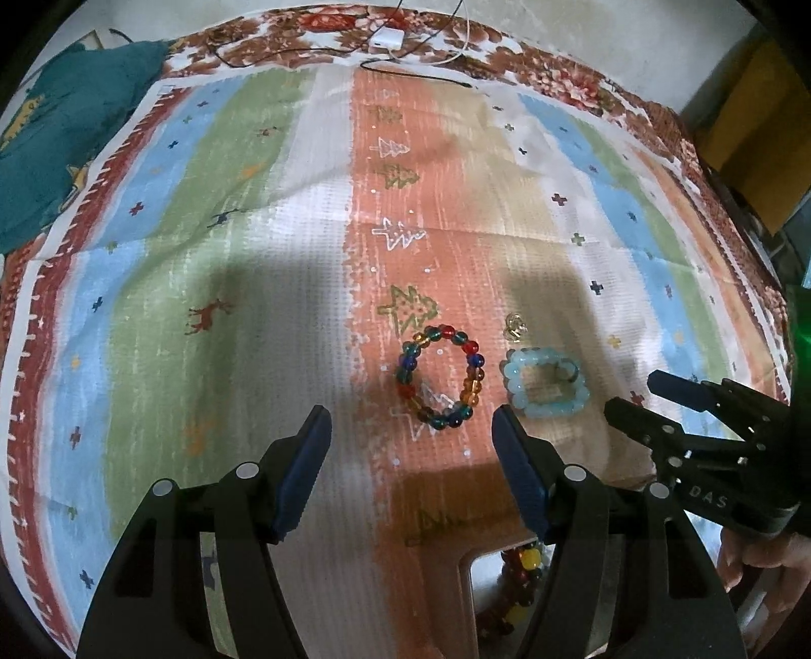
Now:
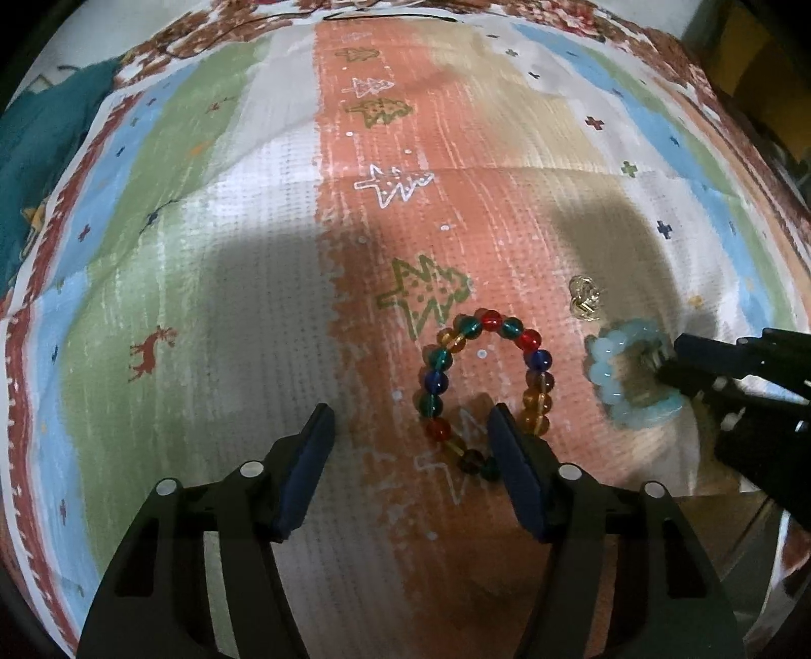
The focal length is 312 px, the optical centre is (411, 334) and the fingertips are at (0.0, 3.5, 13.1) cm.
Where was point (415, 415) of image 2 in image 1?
[394, 381]
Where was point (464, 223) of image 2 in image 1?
[440, 268]
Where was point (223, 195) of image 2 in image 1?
[280, 217]
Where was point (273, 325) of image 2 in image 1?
[307, 313]
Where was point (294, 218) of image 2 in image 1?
[328, 246]
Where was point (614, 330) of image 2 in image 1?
[530, 350]
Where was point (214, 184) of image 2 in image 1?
[274, 207]
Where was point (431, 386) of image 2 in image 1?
[406, 365]
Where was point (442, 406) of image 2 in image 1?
[411, 378]
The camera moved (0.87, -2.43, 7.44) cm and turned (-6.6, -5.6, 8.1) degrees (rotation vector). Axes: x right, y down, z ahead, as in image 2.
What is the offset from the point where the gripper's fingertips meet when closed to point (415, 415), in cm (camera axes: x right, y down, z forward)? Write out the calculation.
Match in image 1: (394, 381)
Lens distortion: small
With the camera's turn undone = (394, 381) rotated by (6.6, 5.6, -8.1) degrees = (429, 345)
Disparity in y = 345 - 415 = -70 px
Pixels from centre = 345 - 334 = 11 px
Depth = (focal length · move down - pixels from centre · move ahead) / disparity = (312 · (-2.43) - 11 · 7.44) / (-70) = (-758.16 - 81.84) / (-70) = -840 / (-70) = 12.0 cm
Right of the camera = (x - centre x) · depth / focal length = (415 - 411) · 12.0 / 312 = 0.2 cm
Down from the camera = (y - centre y) · depth / focal length = (415 - 334) · 12.0 / 312 = 3.1 cm
Offset = (right, down, depth) - fingertips = (0.2, 3.1, 12.0) - (0.0, 3.5, 13.1) = (0.2, -0.4, -1.1) cm
If I closed now, would that point be between the fingertips? yes
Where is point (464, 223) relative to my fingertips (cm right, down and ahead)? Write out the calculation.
Match in image 1: (440, 268)
Lens distortion: small
With the camera's turn undone = (440, 268) rotated by (6.6, 5.6, -8.1) degrees = (460, 222)
Disparity in x = 460 - 464 = -4 px, too small to triangulate
Depth ≈ 14.7 cm
Right of the camera ≈ 2.6 cm
Down from the camera ≈ -5.5 cm
Offset = (right, down, depth) - fingertips = (2.6, -5.5, 14.7) - (0.0, 3.5, 13.1) = (2.6, -9.0, 1.6) cm
If I closed now, would that point be between the fingertips? no
